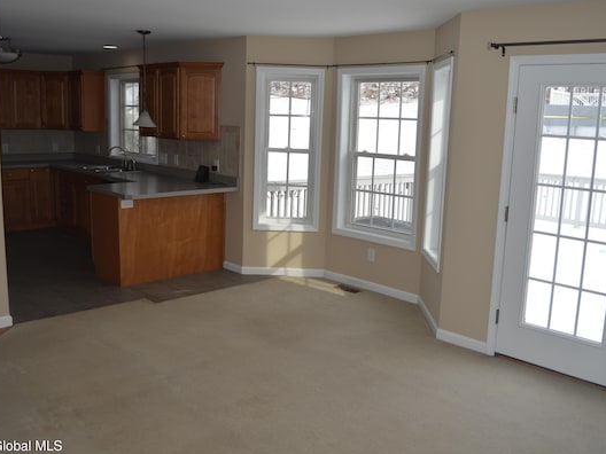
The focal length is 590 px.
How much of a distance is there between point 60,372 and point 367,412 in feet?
6.55

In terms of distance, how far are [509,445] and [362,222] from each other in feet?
10.3

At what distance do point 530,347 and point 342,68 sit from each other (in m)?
3.16

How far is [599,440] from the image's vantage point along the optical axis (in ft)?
10.5

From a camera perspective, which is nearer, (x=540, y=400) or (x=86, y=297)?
(x=540, y=400)

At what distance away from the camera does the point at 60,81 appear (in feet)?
27.8

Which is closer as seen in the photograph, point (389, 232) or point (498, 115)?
point (498, 115)

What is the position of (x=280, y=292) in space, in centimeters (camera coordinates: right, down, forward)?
(-21, 63, 568)

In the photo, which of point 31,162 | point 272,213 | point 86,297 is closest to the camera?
point 86,297

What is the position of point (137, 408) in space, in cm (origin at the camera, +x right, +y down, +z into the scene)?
(-95, 104, 342)

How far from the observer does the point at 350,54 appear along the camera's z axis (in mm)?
5718

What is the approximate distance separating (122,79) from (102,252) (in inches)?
123

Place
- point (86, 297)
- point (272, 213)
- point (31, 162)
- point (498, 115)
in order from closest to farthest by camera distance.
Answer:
point (498, 115)
point (86, 297)
point (272, 213)
point (31, 162)

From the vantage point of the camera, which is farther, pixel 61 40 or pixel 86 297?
pixel 61 40

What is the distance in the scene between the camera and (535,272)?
4084mm

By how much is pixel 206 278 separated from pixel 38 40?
354 cm

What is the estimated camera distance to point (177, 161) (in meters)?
7.11

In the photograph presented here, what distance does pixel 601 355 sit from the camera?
3.83 meters

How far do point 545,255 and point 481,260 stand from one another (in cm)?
46

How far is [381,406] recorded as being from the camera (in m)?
3.52

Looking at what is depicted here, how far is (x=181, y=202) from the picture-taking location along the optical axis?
20.0 ft

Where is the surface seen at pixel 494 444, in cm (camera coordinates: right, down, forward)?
(102, 116, 313)

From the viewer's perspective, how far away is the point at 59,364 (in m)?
3.98
